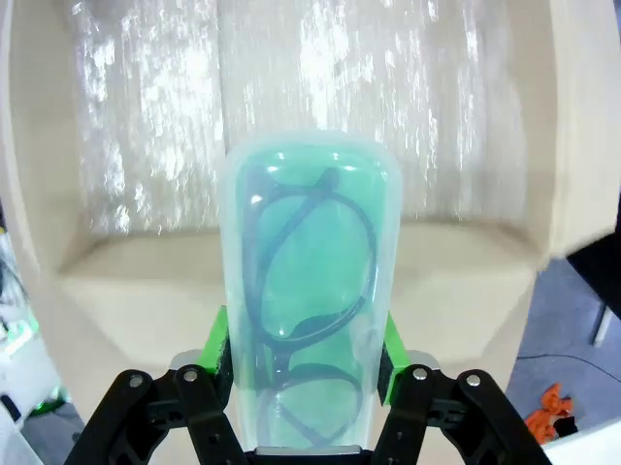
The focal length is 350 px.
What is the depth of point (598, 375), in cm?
145.9
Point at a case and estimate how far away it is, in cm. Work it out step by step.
Location: (309, 291)
Edge pixels: (227, 289), (390, 292)
Apparent size = sqrt((390 - 227)^2 + (292 - 289)^2) = 163 px
Physical size: about 6.0 cm
Distance = focal length * physical size / apparent size = 350 * 6.0 / 163 = 12.9 cm
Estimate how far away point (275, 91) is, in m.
0.26
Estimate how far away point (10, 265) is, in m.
0.51
